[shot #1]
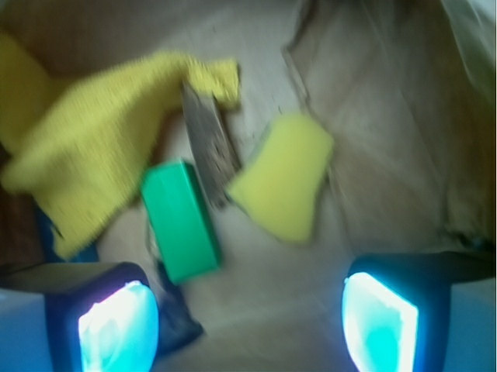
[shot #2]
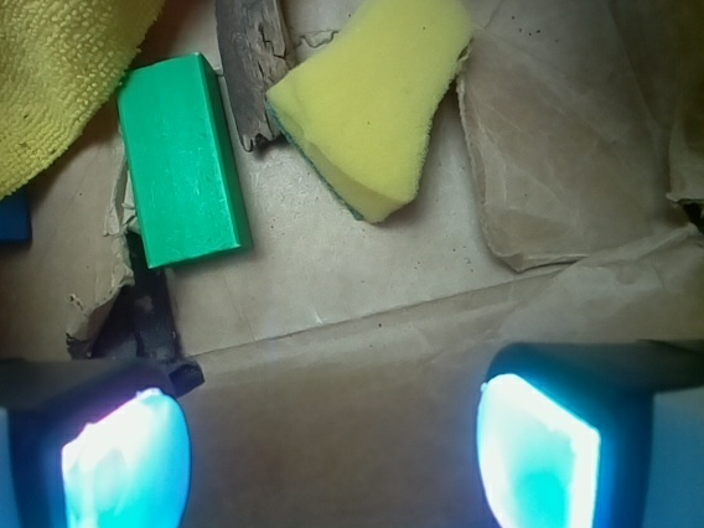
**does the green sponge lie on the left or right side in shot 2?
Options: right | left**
left

